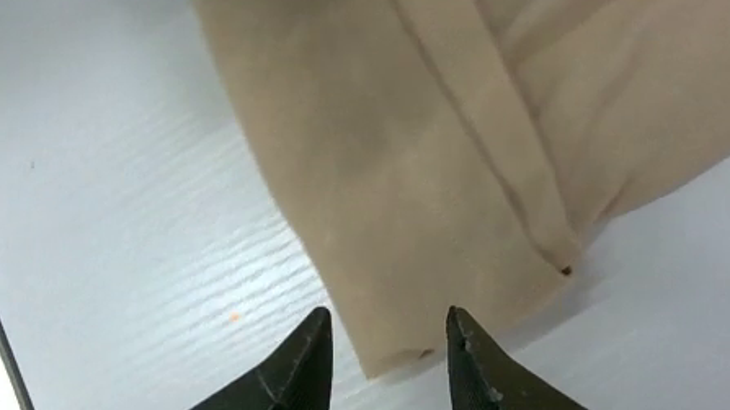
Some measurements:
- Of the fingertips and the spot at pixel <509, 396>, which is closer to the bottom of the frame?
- the spot at pixel <509, 396>
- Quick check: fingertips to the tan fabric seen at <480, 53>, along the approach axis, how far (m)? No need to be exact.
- about 0.11 m
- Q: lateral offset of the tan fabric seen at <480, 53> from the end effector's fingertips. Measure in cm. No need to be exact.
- 3 cm right
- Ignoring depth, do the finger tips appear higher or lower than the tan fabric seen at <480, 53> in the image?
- lower
